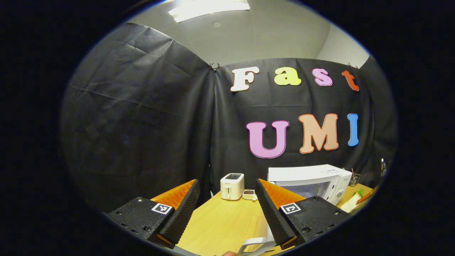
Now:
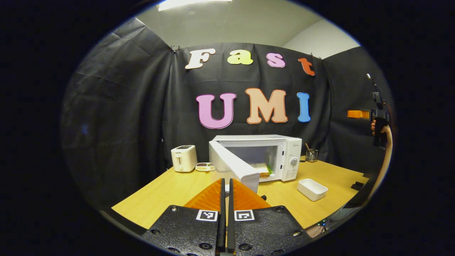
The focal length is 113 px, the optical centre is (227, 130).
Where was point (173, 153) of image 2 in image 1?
[222, 183]
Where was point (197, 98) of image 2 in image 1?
[248, 125]
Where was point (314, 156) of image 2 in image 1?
[356, 180]
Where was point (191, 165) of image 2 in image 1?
[239, 194]
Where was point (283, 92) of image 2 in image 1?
[335, 116]
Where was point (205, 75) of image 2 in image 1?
[254, 99]
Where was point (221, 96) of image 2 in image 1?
[273, 124]
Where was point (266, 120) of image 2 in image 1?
[319, 148]
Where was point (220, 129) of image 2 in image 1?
[271, 158]
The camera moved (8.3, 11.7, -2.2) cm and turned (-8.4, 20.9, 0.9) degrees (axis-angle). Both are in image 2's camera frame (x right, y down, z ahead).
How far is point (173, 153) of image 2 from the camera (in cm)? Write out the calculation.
In image 1: (222, 183)
Lens distortion: too large to triangulate
Depth ≈ 61.3 cm
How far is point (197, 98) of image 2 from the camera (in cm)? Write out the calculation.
In image 1: (248, 125)
Lens distortion: too large to triangulate
Depth ≈ 83.3 cm
